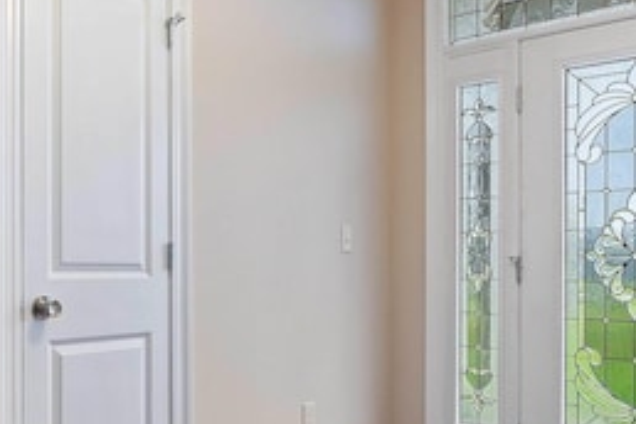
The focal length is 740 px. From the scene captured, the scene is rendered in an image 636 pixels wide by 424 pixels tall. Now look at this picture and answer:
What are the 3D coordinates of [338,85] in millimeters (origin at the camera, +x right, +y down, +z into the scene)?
(72, -553, 3386)

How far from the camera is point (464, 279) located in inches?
141

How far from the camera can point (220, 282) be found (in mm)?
2647

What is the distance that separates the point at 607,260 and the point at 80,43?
2.27 meters

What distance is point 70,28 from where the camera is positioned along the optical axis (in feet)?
6.91

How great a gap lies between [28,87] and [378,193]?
1991 mm

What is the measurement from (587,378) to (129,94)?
2209mm

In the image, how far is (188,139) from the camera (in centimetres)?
249

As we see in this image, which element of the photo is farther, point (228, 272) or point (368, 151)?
point (368, 151)

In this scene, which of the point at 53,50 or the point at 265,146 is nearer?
the point at 53,50

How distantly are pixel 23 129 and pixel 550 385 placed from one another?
243cm

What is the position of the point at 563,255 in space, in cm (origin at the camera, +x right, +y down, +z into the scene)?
(101, 19, 331)

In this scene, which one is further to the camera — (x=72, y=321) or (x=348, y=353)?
(x=348, y=353)

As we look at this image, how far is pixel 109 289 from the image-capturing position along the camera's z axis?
2173mm

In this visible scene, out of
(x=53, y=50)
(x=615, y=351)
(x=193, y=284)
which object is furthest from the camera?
(x=615, y=351)

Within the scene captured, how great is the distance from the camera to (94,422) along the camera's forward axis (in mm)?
2094

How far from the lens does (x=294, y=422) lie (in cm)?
298

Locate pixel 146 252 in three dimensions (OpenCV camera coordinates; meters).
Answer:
(-0.55, 0.13, 2.31)

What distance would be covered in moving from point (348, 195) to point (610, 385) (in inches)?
52.4

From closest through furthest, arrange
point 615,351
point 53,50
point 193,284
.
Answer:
point 53,50
point 193,284
point 615,351

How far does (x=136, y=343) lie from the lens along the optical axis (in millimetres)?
2259

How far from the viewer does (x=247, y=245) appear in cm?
279

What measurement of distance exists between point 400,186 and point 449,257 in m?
0.43
